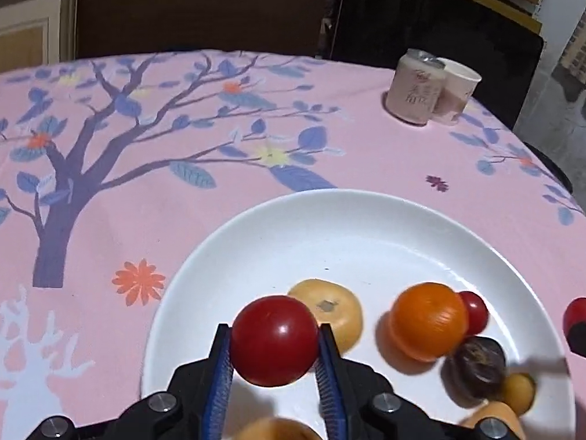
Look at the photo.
For moving the white oval plate at (376, 244) to the paper cup, state the direction in the image: up or down. up
Which way, left or right, should the paper cup be dragged across the image to reach the red cherry tomato at (276, 338)? left
Which way must the white oval plate at (376, 244) move to reach the red cherry tomato at (276, 338), left or right? left
